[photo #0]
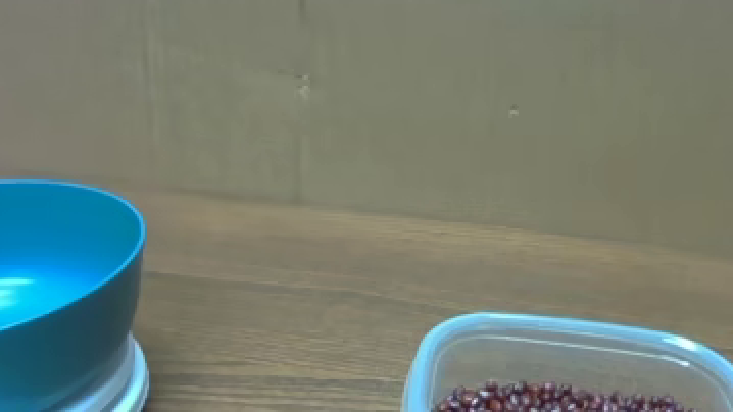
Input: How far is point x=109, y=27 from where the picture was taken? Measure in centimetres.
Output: 63.7 centimeters
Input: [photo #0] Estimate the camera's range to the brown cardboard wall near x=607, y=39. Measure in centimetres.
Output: 54.3 centimeters
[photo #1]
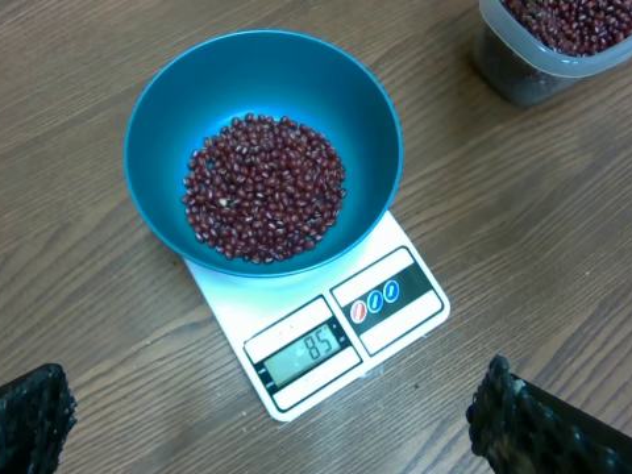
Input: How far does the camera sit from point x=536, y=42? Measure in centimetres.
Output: 33.3 centimeters
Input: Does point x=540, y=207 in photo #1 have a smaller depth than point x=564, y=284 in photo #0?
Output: yes
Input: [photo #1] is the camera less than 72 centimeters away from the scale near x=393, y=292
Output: yes
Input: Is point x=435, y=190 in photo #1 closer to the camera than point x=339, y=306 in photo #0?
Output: yes
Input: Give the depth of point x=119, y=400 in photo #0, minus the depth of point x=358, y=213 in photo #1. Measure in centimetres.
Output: 6.5 centimeters
